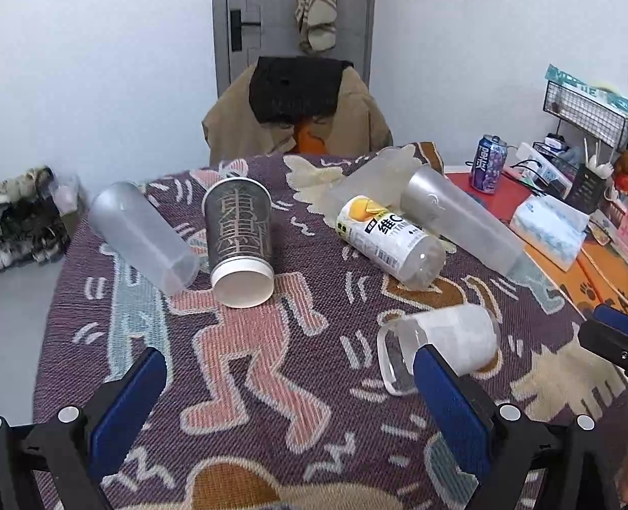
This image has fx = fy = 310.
Q1. Estimate the camera's range to point (364, 314).
Options: 18.9 cm | 32.0 cm
A1. 32.0 cm

Q2. Based on this photo, what's the distance between point (264, 219) and point (59, 342)?
Options: 26.3 cm | 15.3 cm
A2. 26.3 cm

Q3. Quick one: depth of point (59, 342)?
Options: 12.6 cm | 23.1 cm
A3. 23.1 cm

Q4. Estimate how far from the lens point (420, 232) is.
Options: 33.1 cm | 64.5 cm | 125.6 cm
A4. 33.1 cm

Q5. How far does the camera sit from point (207, 210)?
Options: 34.3 cm | 57.2 cm | 95.4 cm | 159.1 cm
A5. 34.3 cm

Q6. Is point (264, 219) nearer to the camera than point (224, 388), or the other way round?
Options: point (224, 388) | point (264, 219)
A6. point (224, 388)

